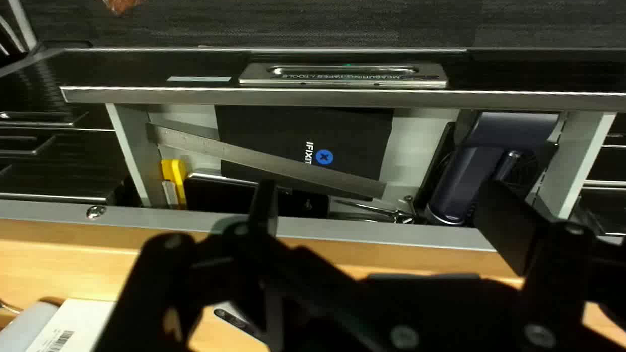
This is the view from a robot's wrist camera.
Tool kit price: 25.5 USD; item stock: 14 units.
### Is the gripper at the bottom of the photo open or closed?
Open

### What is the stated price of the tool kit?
The stated price of the tool kit is 25.5 USD.

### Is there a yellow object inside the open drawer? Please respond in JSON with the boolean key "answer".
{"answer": true}

### What's the distance to the metal strip at pixel (269,162) from the camera position? Round it.
Around 47 centimetres

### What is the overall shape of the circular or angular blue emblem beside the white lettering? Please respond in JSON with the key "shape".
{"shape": "circle"}

